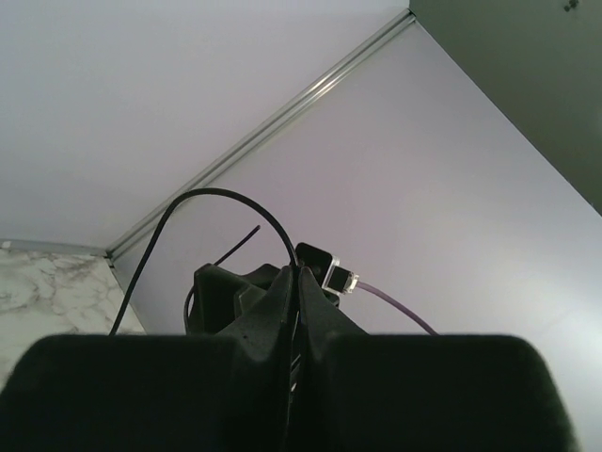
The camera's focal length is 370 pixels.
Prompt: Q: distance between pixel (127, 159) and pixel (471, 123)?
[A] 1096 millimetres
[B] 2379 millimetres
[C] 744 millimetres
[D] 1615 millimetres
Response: [C]

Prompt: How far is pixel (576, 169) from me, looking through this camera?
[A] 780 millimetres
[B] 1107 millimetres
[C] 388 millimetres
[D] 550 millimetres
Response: [B]

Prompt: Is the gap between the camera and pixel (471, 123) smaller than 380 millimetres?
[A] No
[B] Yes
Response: [A]

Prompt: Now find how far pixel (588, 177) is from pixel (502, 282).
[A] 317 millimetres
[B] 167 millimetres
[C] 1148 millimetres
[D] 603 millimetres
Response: [D]

